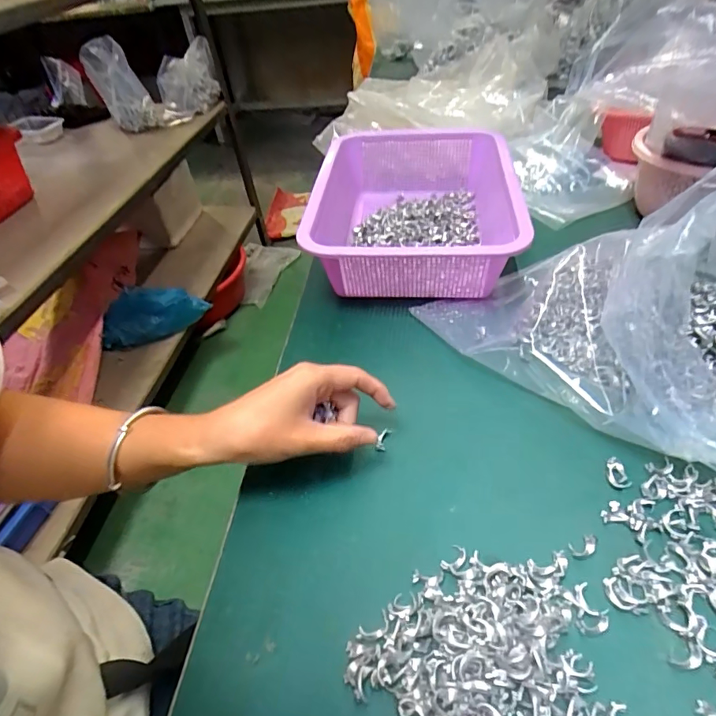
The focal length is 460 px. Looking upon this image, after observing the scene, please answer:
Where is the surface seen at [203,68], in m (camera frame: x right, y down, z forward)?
(-0.466, -0.874, 1.400)

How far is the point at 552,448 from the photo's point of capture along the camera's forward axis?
35.5cm

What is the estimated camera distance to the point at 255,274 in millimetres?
1739

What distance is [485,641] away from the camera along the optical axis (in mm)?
253

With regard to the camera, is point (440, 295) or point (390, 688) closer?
point (390, 688)

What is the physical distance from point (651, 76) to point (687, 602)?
0.604 meters

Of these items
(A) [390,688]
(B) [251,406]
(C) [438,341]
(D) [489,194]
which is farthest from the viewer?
(D) [489,194]

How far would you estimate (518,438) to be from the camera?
0.362m

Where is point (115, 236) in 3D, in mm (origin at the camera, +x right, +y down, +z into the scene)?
(-731, -367, 1396)

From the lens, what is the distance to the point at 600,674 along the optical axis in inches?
9.78

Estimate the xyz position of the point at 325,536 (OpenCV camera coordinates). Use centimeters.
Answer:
(-2.3, 12.3, 31.9)

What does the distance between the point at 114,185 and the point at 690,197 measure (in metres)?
1.155

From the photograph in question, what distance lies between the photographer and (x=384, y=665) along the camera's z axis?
25.7cm

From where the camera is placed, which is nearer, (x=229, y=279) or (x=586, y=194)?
(x=586, y=194)

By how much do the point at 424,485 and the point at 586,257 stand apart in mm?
254

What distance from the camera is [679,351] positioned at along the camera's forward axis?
1.166ft

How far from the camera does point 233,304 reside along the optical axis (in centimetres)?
162.7

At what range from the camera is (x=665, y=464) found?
0.332 metres

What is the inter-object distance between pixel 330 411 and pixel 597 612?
206 mm

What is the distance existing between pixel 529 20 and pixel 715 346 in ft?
2.585

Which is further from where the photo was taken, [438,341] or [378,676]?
[438,341]

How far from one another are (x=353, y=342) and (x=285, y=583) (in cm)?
23.1

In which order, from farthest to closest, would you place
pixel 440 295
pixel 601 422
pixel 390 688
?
pixel 440 295 → pixel 601 422 → pixel 390 688
